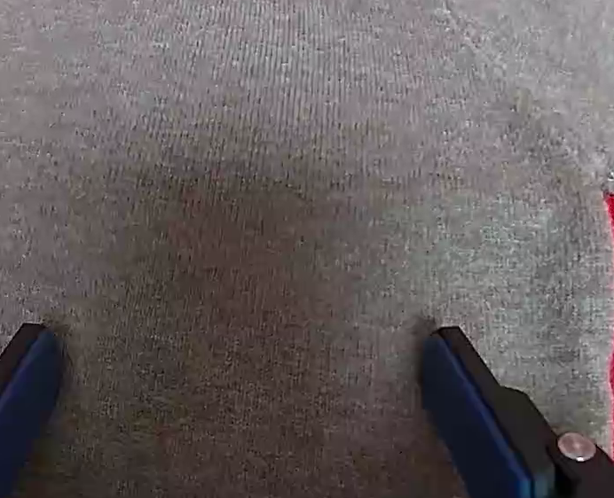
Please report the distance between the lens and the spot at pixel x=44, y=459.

About 100 mm from the camera.

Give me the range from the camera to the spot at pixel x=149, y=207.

Somewhere near 131 mm.

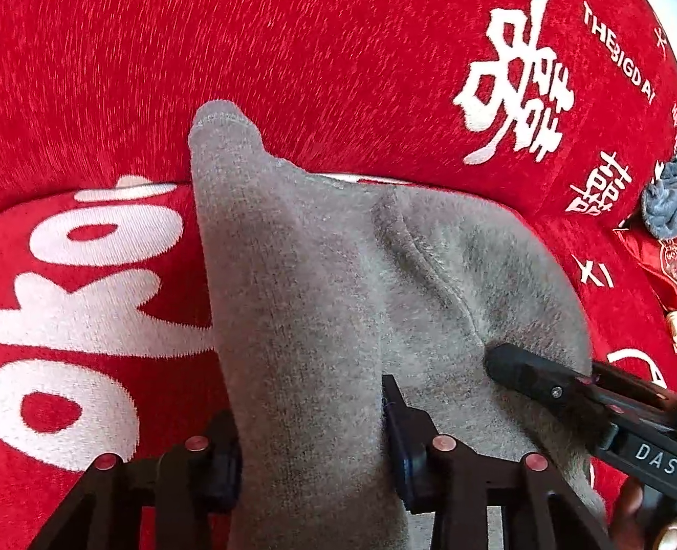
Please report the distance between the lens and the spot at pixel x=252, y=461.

About 67 mm from the camera.

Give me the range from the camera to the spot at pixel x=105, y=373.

Somewhere near 127 mm.

